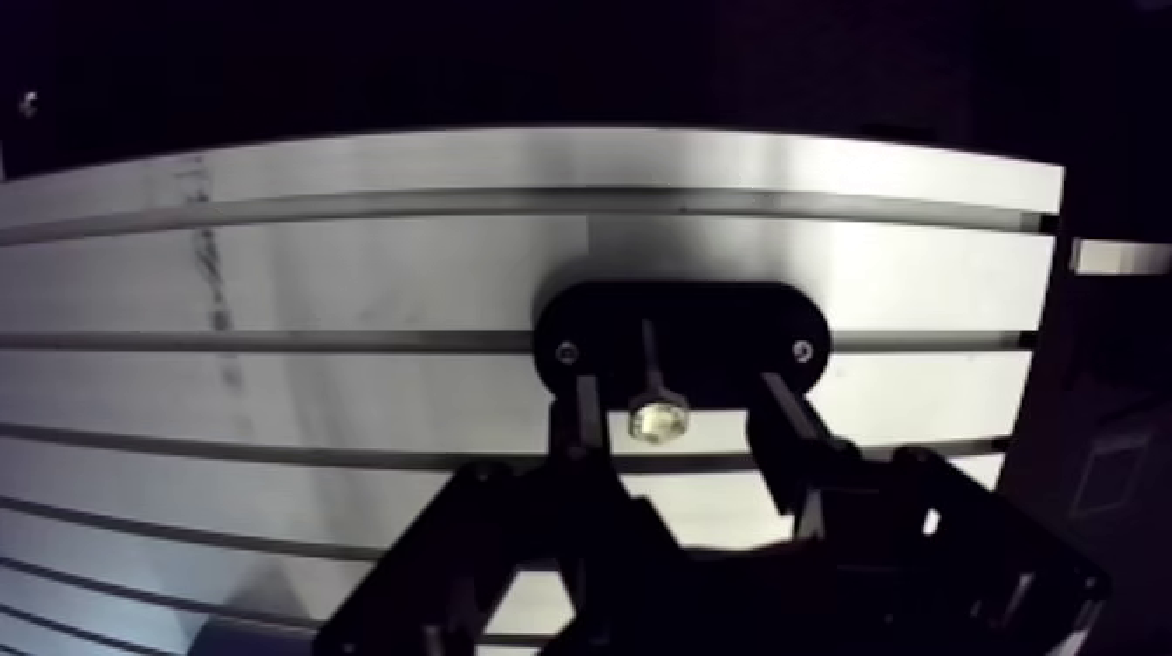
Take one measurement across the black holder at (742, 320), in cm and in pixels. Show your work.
Actual span ≈ 10.5 cm
Edge pixels: (532, 345), (832, 345)
Span in pixels = 832 - 532 = 300 px
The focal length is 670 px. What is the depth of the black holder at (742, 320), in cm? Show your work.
Distance = focal length · actual span / span in pixels = 670 · 10.5 / 300 = 23.4 cm
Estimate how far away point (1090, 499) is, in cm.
26.2
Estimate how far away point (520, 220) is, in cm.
22.0
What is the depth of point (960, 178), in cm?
20.9
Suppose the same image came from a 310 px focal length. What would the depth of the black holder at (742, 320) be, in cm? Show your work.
Distance = focal length · actual span / span in pixels = 310 · 10.5 / 300 = 10.8 cm
